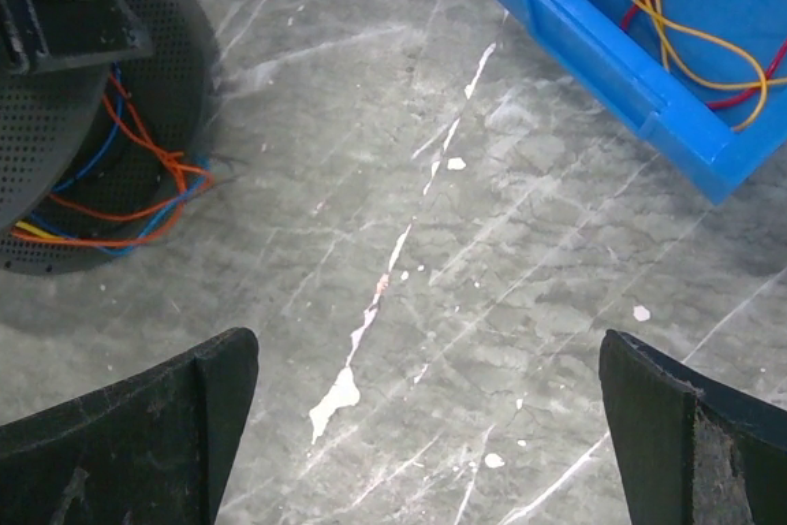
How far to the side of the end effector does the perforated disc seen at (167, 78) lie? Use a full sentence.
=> The lateral shift required before the jaws line up with the perforated disc seen at (167, 78) is 153 millimeters left.
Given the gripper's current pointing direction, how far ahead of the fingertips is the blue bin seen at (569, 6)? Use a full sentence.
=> To be level with the blue bin, the gripper must still advance 148 millimeters.
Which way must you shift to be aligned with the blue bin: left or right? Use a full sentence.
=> To bring the tool in line with the blue bin, nudge it right.
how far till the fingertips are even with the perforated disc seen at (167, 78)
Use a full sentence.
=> Moving straight along its axis, the tool tip reaches the level of the perforated disc seen at (167, 78) after 212 millimeters.
